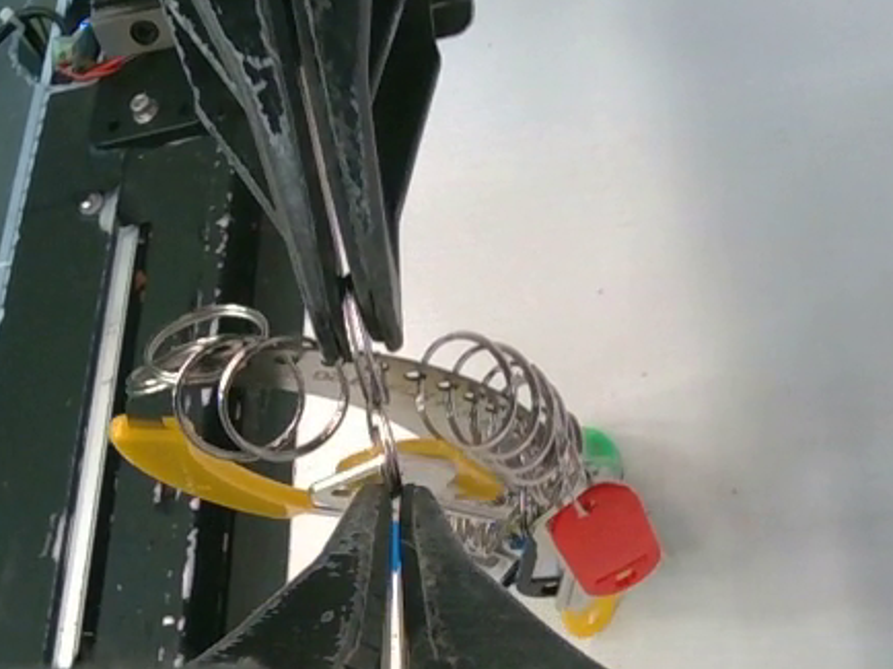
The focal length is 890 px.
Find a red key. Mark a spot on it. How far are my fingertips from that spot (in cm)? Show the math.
Where the fingertips would meet: at (394, 504), depth ≈ 14.9 cm
Red key: at (599, 530), depth ≈ 24.2 cm
Ahead = object depth - fingertip depth = 24.2 - 14.9 = 9.3 cm
Right of the fingertips ≈ 5.5 cm
Down from the fingertips ≈ 1.8 cm
Distance = sqrt(ahead^2 + right^2 + down^2) = sqrt(9.3^2 + 5.5^2 + 1.8^2) = 11.0 cm
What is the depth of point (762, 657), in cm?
27.2
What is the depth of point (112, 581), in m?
0.35
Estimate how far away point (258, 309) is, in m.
0.39
